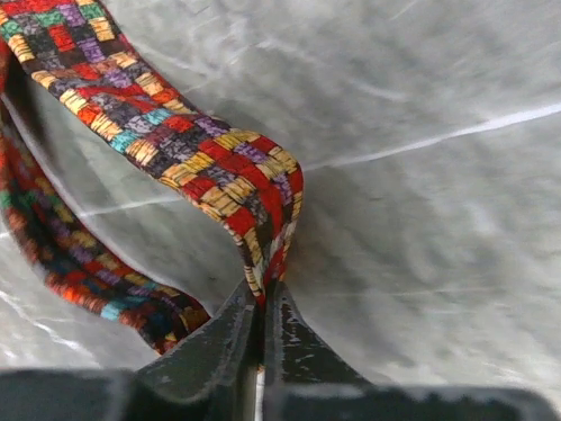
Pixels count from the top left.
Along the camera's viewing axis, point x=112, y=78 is 16.1 centimetres out.
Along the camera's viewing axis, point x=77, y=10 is 16.6 centimetres out.
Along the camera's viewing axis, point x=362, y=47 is 13.0 centimetres out.
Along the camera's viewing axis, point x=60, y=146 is 19.8 centimetres out.
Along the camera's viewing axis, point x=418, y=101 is 12.6 centimetres out.
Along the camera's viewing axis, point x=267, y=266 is 13.1 centimetres out.
